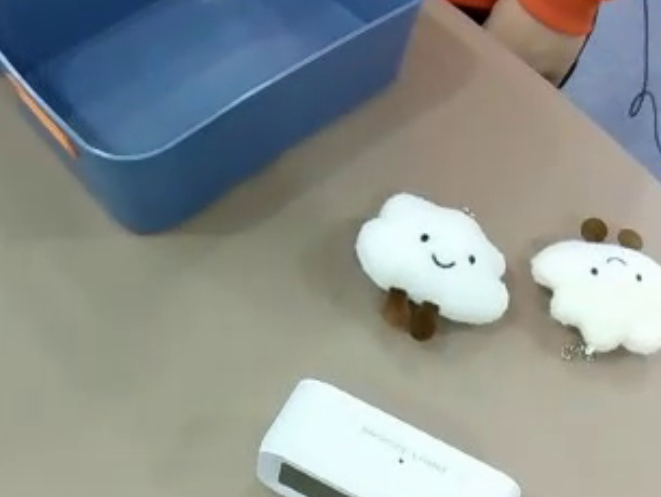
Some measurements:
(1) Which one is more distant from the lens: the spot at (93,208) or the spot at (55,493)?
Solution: the spot at (93,208)
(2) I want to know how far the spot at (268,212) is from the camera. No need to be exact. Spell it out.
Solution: five hundred thirty-seven millimetres
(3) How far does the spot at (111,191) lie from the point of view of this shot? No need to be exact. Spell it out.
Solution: four hundred sixty-seven millimetres
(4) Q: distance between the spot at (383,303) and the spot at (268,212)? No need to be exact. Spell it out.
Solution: one hundred one millimetres
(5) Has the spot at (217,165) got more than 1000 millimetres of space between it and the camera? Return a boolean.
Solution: false
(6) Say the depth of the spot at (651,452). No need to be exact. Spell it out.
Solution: four hundred seventy-four millimetres
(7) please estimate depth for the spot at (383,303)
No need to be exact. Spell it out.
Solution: five hundred ten millimetres
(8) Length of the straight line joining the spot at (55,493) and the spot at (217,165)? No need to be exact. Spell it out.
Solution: two hundred twenty-eight millimetres
